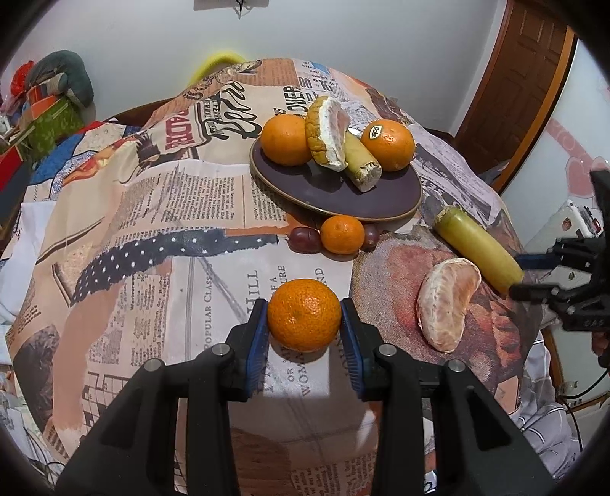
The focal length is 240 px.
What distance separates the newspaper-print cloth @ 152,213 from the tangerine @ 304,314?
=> About 157 mm, straight-line.
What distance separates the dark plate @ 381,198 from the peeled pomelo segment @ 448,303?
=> About 130 mm, straight-line.
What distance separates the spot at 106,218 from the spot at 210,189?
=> About 131 mm, straight-line.
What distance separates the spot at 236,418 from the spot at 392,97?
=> About 2021 mm, straight-line.
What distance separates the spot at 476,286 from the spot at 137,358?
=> About 262 mm, straight-line.
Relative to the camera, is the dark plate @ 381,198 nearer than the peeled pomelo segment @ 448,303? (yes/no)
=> No.
